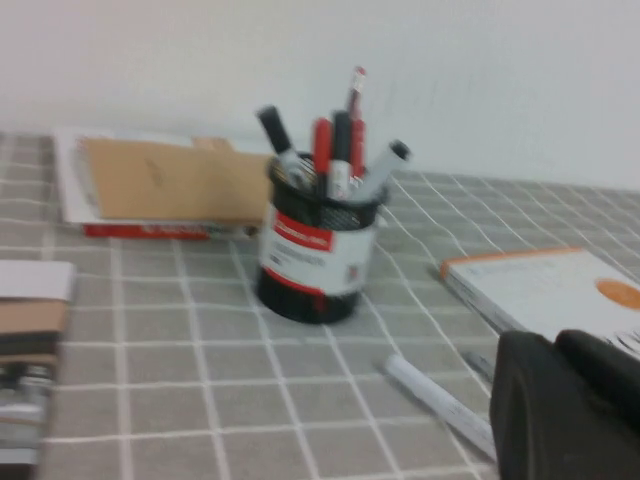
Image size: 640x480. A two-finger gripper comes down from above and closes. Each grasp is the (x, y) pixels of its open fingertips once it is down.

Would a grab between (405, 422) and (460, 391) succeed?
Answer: Yes

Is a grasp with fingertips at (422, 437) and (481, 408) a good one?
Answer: Yes

